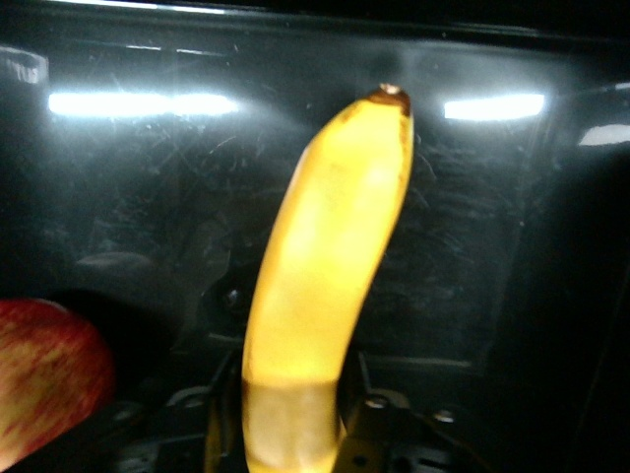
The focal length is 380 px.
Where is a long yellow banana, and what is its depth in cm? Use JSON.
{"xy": [338, 216], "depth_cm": 10.7}
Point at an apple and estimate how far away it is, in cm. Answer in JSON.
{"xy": [57, 376], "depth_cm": 12.7}
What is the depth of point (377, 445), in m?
0.090
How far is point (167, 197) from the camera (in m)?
0.152
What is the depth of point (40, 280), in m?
0.166
